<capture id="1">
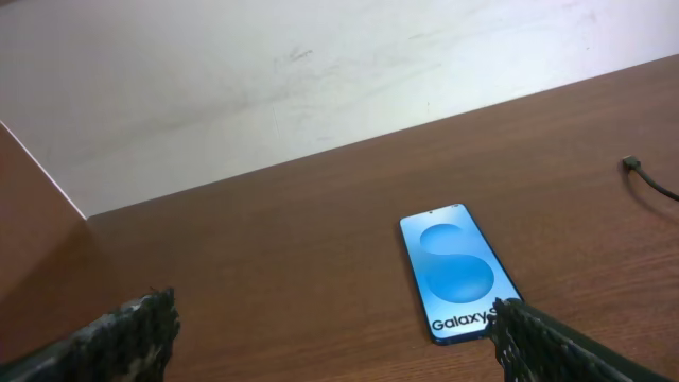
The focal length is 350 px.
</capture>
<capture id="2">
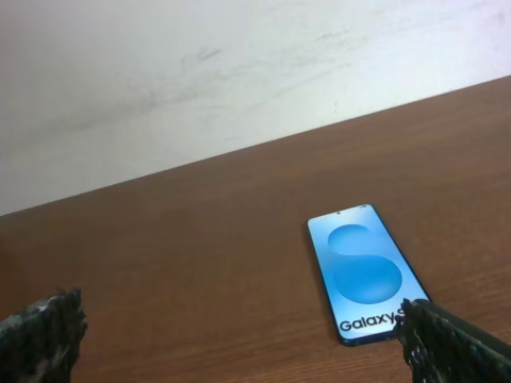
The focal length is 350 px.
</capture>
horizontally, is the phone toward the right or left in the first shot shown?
Right
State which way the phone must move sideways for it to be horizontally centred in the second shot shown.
Left
